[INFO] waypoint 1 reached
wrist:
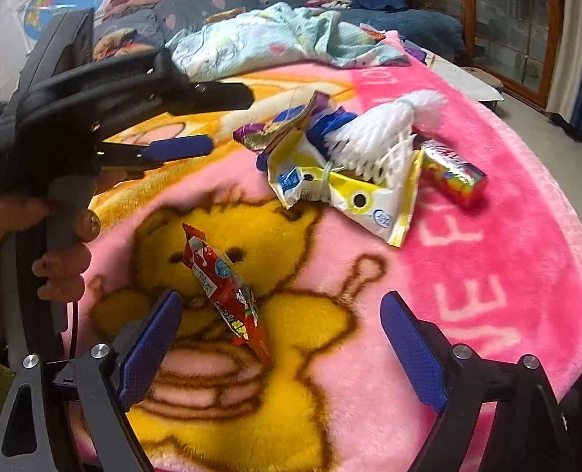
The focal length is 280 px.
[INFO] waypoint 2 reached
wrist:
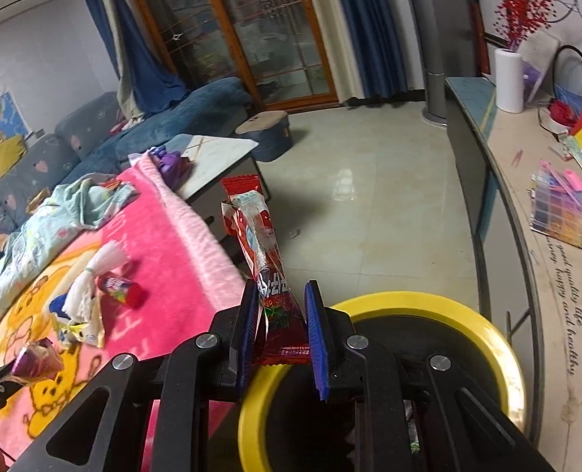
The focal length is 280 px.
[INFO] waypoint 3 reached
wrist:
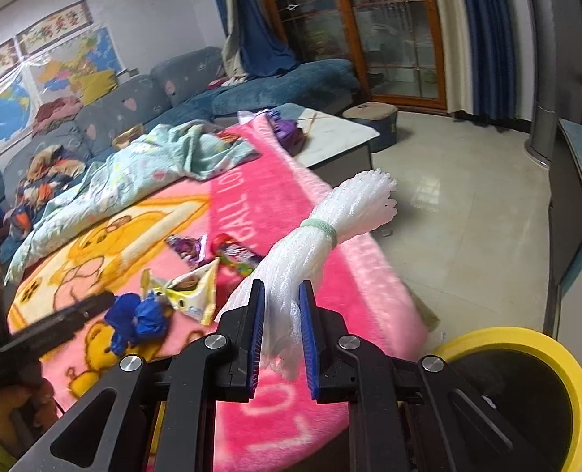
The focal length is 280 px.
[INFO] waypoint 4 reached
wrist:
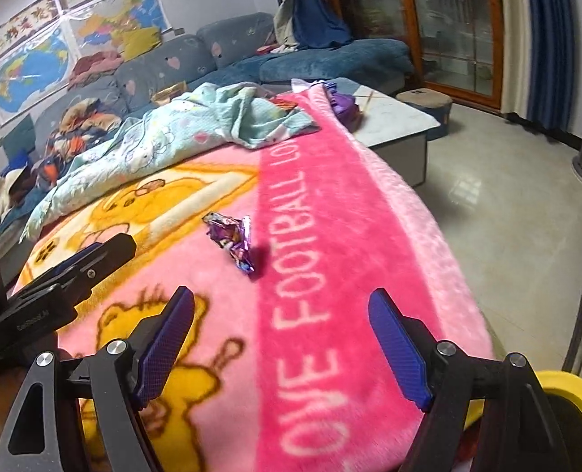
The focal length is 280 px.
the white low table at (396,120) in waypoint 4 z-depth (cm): 76.1
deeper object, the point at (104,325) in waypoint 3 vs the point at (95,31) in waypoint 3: point at (95,31) in waypoint 3
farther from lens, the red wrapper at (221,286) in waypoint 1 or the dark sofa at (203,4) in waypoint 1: dark sofa
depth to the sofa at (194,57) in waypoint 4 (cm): 211.5
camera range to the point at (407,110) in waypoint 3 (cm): 196.3
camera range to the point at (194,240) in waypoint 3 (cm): 36.4
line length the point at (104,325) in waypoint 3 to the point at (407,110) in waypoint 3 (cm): 237.0
